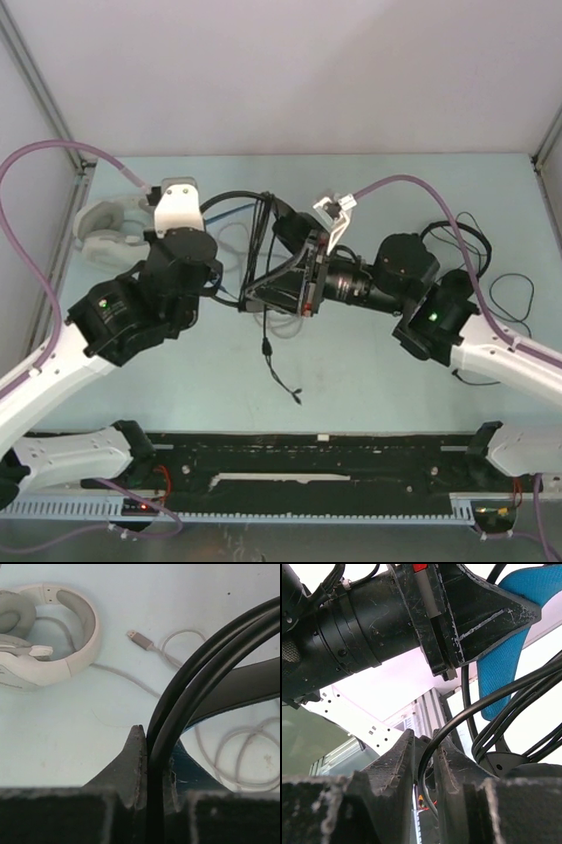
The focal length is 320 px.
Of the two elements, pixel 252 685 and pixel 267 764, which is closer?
pixel 252 685

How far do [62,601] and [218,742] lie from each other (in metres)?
0.355

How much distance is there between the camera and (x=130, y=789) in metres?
0.079

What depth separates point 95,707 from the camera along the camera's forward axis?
49.9cm

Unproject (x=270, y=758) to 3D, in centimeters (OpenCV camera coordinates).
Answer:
(18.9, 7.9, 44.5)

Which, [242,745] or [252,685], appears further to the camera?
[242,745]

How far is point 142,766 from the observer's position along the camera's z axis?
9.8 centimetres

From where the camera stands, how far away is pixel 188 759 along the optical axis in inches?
4.05

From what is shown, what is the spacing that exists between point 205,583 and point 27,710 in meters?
0.383

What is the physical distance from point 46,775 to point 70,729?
0.075 m

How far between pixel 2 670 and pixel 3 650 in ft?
0.093

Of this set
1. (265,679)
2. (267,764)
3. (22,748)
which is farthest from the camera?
(22,748)

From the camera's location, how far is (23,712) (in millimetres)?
509

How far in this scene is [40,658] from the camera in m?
0.465

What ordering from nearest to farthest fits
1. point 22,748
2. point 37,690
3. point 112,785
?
point 112,785, point 22,748, point 37,690

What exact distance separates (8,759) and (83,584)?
34.0 centimetres

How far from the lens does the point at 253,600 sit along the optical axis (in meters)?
0.547

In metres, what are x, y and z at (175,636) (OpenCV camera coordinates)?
(0.062, -0.115, 0.534)

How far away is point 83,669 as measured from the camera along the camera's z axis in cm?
52.6

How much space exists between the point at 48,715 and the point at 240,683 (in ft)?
1.428

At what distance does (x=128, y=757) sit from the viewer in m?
0.104

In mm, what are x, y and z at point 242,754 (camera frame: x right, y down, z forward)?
(149, 73, 450)

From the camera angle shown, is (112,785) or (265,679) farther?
(265,679)
